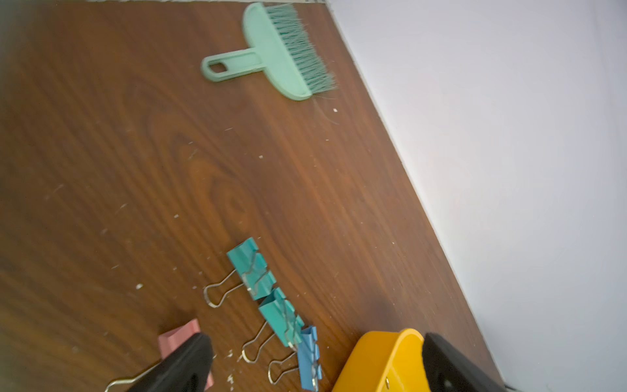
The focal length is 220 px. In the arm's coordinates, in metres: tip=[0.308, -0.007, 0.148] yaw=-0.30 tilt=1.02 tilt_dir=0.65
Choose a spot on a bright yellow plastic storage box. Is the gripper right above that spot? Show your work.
Bright yellow plastic storage box: pixel (384, 366)
Going straight down, the gripper lands at: (206, 312)
Offset right in the picture: about 0.159 m
Offset up in the picture: about -0.056 m
Picture right, in the arm's axes = (cos(yaw), sin(yaw)) = (cos(-0.30), sin(-0.30)) = (0.955, -0.296)
Picture up, in the arm's axes = (-sin(yaw), cos(yaw)) = (0.296, 0.955)
Move = offset right * picture right + offset up * picture up = 0.159 * (0.955, -0.296) + (-0.056) * (0.296, 0.955) = (0.135, -0.101) m
New position = tip + move = (0.308, -0.007) + (0.135, -0.101) = (0.443, -0.108) m
Distance to move = sqrt(0.135^2 + (-0.101)^2) = 0.169 m
Lined up (within 0.02 m)? 0.169 >= 0.02, so no
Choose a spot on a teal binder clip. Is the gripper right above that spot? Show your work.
Teal binder clip: pixel (249, 263)
Going straight down, the gripper lands at: (206, 312)
Offset right in the picture: about 0.027 m
Offset up in the picture: about 0.038 m
Picture right, in the arm's axes = (cos(yaw), sin(yaw)) = (cos(-0.30), sin(-0.30)) = (0.955, -0.296)
Picture up, in the arm's axes = (-sin(yaw), cos(yaw)) = (0.296, 0.955)
Move = offset right * picture right + offset up * picture up = 0.027 * (0.955, -0.296) + 0.038 * (0.296, 0.955) = (0.037, 0.028) m
New position = tip + move = (0.308, -0.007) + (0.037, 0.028) = (0.345, 0.021) m
Distance to move = sqrt(0.037^2 + 0.028^2) = 0.046 m
Lined up (within 0.02 m)? 0.046 >= 0.02, so no
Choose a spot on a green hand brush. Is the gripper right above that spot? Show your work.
Green hand brush: pixel (279, 53)
Going straight down, the gripper lands at: (206, 312)
Offset right in the picture: about 0.054 m
Offset up in the picture: about 0.311 m
Picture right, in the arm's axes = (cos(yaw), sin(yaw)) = (cos(-0.30), sin(-0.30)) = (0.955, -0.296)
Picture up, in the arm's axes = (-sin(yaw), cos(yaw)) = (0.296, 0.955)
Move = offset right * picture right + offset up * picture up = 0.054 * (0.955, -0.296) + 0.311 * (0.296, 0.955) = (0.144, 0.281) m
New position = tip + move = (0.308, -0.007) + (0.144, 0.281) = (0.452, 0.274) m
Distance to move = sqrt(0.144^2 + 0.281^2) = 0.316 m
Lined up (within 0.02 m)? 0.316 >= 0.02, so no
